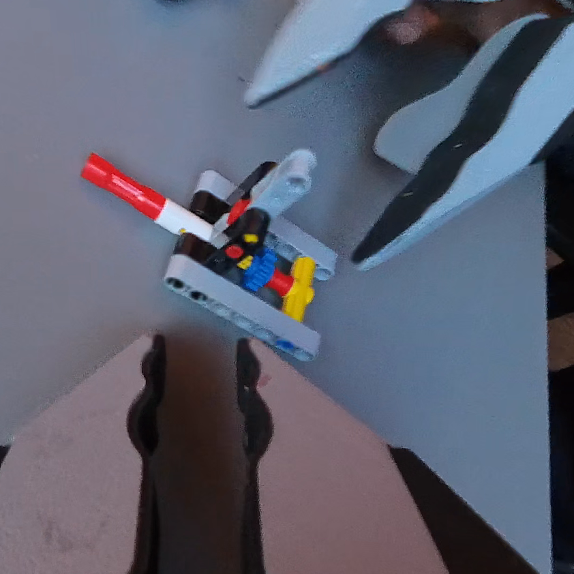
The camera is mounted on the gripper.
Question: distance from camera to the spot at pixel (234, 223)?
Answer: About 16.1 cm.

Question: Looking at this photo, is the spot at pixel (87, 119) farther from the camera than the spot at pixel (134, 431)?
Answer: yes

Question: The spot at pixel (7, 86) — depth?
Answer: Around 15.0 cm.

